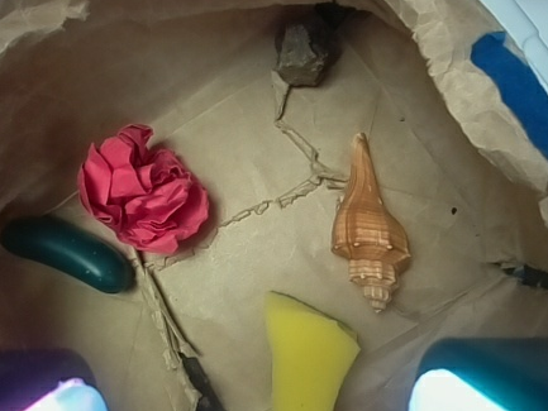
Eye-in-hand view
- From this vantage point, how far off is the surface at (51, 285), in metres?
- Looks like 0.220 metres.
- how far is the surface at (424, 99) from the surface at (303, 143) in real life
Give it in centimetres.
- roughly 6.4 centimetres
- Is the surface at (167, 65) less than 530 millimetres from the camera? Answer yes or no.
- yes
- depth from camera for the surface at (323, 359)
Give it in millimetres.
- 177 millimetres from the camera.
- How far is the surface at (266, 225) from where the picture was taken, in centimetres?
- About 21.7 centimetres from the camera.
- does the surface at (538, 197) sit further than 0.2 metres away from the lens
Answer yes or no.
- no
